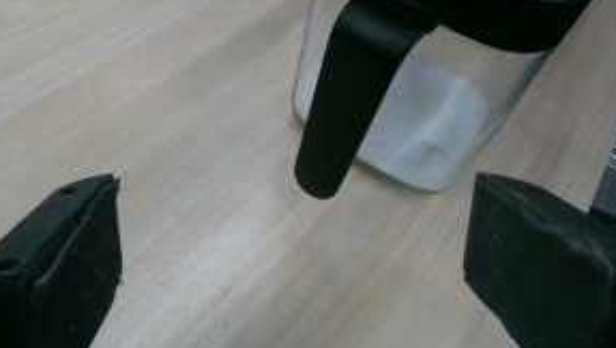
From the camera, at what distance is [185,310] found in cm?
13.8

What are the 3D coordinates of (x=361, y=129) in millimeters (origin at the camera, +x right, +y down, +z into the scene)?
(14, -12, 130)

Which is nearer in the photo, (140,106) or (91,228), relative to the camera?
(91,228)

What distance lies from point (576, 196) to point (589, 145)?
0.03 metres

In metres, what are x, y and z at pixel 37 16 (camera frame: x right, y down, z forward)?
(-0.126, -0.074, 0.203)

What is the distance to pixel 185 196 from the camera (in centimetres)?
16.1

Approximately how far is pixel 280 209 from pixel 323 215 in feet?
0.05

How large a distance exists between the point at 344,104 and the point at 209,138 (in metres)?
0.07

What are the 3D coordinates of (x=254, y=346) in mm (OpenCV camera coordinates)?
(-16, 50, 135)

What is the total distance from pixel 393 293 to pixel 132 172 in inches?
3.89

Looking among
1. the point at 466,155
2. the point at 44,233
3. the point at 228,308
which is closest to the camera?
the point at 44,233

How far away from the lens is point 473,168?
0.20 meters

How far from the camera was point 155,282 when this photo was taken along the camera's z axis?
141mm

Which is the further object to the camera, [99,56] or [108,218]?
[99,56]

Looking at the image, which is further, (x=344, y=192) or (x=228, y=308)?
(x=344, y=192)

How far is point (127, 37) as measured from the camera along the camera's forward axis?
205 mm

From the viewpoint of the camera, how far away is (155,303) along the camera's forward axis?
137 millimetres

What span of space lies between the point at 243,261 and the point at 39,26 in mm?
147

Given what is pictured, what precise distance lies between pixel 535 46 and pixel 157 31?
157 mm

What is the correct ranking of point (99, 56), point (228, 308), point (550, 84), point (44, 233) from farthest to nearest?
point (550, 84)
point (99, 56)
point (228, 308)
point (44, 233)

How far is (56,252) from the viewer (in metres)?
0.07

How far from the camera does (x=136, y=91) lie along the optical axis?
0.610 feet

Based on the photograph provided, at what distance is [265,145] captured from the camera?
0.597 feet
